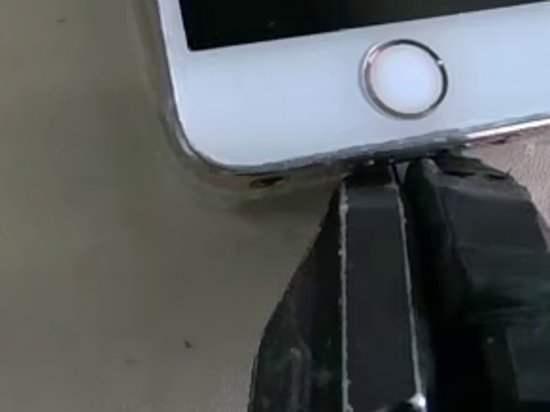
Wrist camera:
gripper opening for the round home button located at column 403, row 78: 11 mm.
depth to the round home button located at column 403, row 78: 95 mm.
